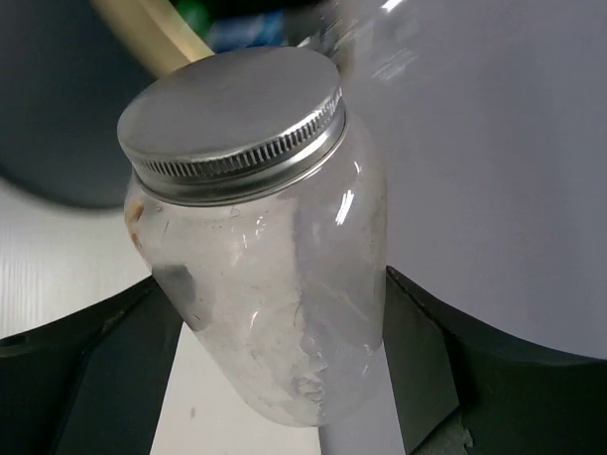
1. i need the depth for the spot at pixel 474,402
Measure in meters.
0.069
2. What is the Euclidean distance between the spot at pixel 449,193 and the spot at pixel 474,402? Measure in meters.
0.451
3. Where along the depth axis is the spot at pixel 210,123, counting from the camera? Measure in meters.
0.087
